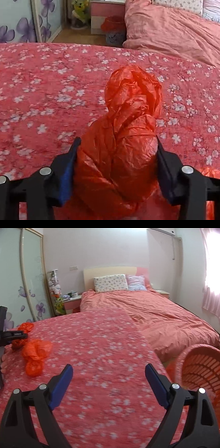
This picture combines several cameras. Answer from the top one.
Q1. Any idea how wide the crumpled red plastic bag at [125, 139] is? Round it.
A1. 5 cm

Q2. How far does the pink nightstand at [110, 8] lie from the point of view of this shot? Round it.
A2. 158 cm

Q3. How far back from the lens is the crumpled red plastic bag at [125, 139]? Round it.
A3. 9 cm

